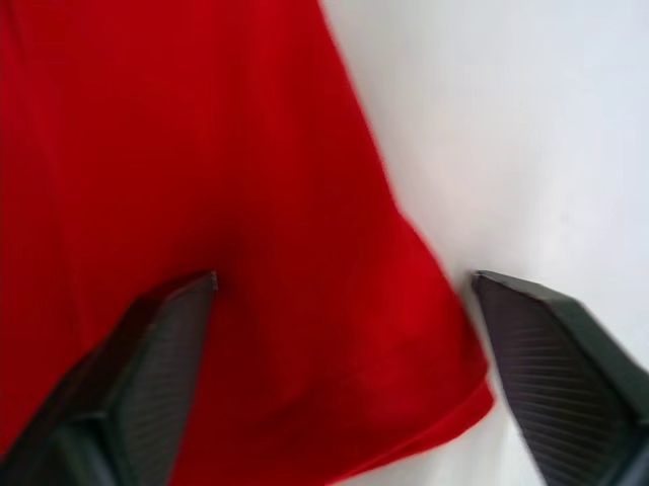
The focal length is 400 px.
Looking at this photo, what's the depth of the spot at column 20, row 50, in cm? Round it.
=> The depth of the spot at column 20, row 50 is 9 centimeters.
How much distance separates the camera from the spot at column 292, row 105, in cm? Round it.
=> The camera is separated from the spot at column 292, row 105 by 9 centimeters.
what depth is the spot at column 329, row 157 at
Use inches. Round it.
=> The spot at column 329, row 157 appears at a camera distance of 4 inches.
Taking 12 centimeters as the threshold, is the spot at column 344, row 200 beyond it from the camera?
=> No.
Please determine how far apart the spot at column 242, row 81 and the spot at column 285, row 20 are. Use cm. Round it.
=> The distance from the spot at column 242, row 81 to the spot at column 285, row 20 is 2 centimeters.
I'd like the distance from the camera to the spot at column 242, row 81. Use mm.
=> The spot at column 242, row 81 is at a depth of 92 millimeters.
